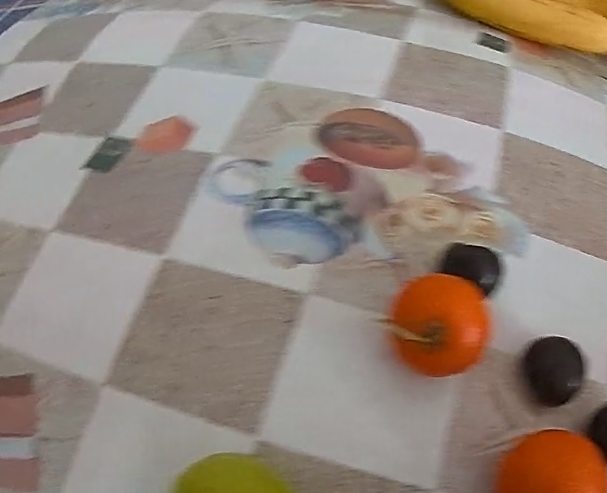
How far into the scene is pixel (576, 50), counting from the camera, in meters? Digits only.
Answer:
0.307
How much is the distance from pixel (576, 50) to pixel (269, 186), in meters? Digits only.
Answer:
0.252
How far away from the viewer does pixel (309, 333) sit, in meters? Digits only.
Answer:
0.194
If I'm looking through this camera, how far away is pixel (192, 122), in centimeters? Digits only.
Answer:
26.3
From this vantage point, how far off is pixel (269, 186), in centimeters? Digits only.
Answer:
23.5
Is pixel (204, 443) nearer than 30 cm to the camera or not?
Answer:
yep
